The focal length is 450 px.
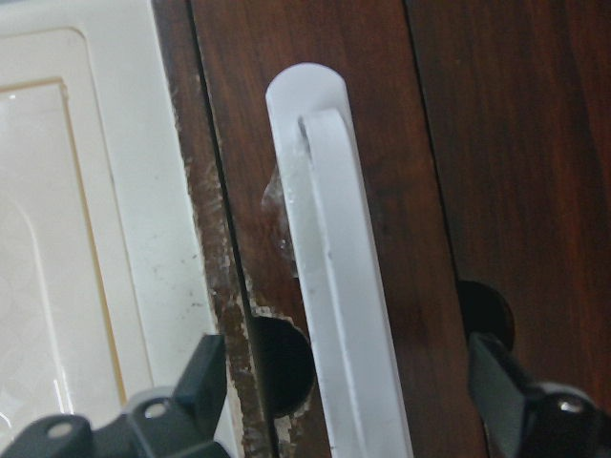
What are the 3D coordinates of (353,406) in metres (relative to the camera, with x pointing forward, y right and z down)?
(0.133, 0.012, 0.054)

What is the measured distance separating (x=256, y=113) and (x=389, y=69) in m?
0.053

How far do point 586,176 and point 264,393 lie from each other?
5.86 inches

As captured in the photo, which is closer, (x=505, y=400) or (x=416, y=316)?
(x=505, y=400)

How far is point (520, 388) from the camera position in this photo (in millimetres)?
106

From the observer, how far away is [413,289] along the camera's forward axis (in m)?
0.170

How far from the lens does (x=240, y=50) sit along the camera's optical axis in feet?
0.542

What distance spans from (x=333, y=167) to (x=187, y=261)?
7.4 centimetres

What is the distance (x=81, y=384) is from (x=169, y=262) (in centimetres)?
5.8

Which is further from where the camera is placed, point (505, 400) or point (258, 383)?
point (258, 383)

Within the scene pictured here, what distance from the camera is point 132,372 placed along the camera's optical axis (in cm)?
17.1

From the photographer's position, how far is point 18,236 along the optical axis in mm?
169

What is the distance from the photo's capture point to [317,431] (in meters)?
0.167

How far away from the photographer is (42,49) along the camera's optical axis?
16.8 cm

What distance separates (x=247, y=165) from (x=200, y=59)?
43mm

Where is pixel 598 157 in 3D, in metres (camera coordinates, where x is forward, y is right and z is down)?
(0.173, 0.111, -0.027)

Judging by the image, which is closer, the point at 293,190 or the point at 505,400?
the point at 505,400

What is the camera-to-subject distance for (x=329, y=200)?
131 millimetres

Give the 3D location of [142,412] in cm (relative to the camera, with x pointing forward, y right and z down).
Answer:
(9.7, -3.7, 4.0)

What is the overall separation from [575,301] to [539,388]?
0.279ft

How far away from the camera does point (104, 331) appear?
17.1 centimetres
